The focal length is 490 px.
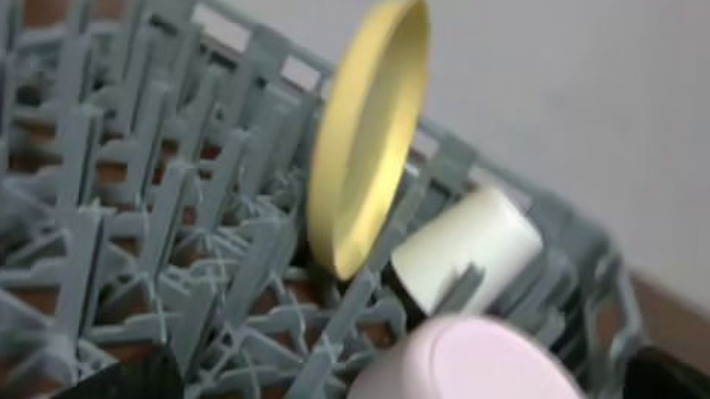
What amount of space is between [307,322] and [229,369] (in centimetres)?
5.8

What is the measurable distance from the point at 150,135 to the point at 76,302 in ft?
0.405

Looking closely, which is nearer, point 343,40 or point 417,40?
point 417,40

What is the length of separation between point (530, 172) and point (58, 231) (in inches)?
19.44

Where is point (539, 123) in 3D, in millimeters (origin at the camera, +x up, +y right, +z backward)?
(90, 219, -568)

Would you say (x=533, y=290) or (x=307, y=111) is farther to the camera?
(x=307, y=111)

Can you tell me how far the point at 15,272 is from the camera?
0.258m

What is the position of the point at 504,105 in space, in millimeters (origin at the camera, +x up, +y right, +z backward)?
(112, 178, -572)

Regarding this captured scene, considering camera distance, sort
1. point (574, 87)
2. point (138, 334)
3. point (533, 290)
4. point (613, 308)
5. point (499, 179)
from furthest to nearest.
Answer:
point (574, 87) → point (499, 179) → point (533, 290) → point (613, 308) → point (138, 334)

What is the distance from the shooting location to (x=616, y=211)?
58.4 cm

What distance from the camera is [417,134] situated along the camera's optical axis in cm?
42.0

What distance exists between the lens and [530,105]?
0.563 metres

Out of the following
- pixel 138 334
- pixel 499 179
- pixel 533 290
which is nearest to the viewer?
pixel 138 334

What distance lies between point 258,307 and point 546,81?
16.51 inches

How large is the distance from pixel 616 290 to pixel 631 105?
0.951 ft

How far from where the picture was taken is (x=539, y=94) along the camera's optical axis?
0.555 m

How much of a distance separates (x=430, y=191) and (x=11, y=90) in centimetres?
29.9

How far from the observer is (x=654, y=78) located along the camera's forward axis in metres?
0.512

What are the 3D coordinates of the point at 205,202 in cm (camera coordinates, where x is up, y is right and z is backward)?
(-0.2, -9.3, -31.8)

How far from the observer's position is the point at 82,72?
1.011 feet

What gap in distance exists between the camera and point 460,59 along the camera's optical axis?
22.25 inches

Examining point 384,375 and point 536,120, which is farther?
point 536,120

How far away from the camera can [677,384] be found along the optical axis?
7.4cm
